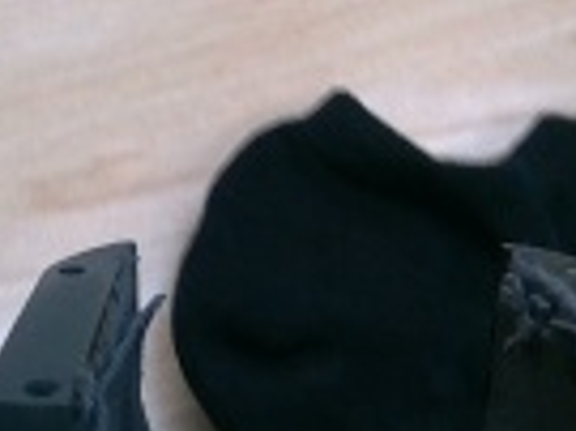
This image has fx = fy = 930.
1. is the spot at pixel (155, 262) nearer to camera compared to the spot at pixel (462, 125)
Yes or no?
Yes
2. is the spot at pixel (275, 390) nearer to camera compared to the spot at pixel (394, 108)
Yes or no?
Yes
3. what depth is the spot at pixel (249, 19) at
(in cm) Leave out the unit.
18.0
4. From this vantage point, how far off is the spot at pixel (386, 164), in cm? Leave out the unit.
16.9
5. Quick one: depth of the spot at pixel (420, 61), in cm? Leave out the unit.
18.6
